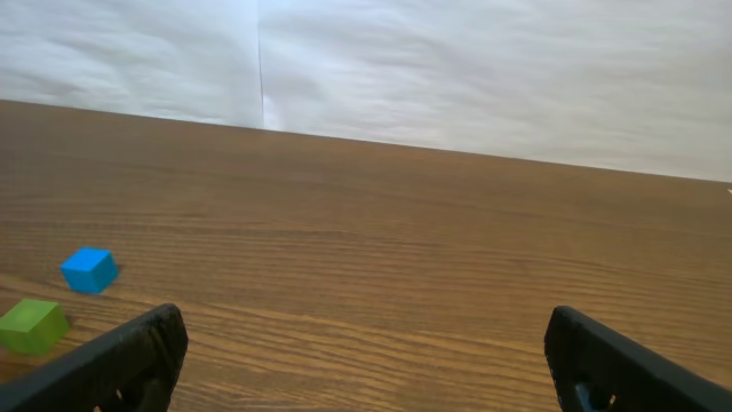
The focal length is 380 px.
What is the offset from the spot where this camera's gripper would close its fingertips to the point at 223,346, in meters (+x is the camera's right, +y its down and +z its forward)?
(-0.107, 0.073, 0.183)

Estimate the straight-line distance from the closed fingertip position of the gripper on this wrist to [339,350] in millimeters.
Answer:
205

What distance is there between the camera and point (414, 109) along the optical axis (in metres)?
0.603

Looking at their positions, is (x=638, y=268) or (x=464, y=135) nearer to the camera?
(x=638, y=268)

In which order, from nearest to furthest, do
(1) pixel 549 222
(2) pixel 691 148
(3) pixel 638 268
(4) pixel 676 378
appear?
1. (4) pixel 676 378
2. (3) pixel 638 268
3. (1) pixel 549 222
4. (2) pixel 691 148

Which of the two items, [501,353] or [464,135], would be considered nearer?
[501,353]

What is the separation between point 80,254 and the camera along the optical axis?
0.318 metres

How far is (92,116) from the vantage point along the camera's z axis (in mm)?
638

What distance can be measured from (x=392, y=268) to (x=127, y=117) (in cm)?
56.1

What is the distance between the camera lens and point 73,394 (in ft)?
0.215

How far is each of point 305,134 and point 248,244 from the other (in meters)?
0.308

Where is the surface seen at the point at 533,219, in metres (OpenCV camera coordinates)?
(0.214, 0.012, 0.472)

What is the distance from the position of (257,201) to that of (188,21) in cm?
32.7

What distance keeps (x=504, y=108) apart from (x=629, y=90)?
0.179 meters

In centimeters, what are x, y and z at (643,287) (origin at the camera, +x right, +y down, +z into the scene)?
(28.5, 8.0, 37.9)

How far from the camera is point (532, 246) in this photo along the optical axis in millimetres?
425

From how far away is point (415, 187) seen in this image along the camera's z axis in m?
0.520

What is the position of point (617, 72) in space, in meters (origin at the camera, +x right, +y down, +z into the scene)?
(0.369, -0.200, 0.542)

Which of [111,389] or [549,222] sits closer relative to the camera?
[111,389]

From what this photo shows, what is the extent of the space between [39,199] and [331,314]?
37.1cm

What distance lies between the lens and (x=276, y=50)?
1.887 ft

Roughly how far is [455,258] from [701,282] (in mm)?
262

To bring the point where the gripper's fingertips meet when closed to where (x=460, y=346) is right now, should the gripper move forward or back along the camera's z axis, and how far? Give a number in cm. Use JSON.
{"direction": "forward", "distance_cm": 20.1}

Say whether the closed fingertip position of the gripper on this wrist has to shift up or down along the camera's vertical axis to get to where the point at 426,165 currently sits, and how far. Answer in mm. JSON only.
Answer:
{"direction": "up", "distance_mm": 99}

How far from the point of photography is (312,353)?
28.4 centimetres

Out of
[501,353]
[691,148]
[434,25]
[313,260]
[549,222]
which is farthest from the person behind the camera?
[691,148]

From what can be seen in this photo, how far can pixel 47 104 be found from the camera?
26.29 inches
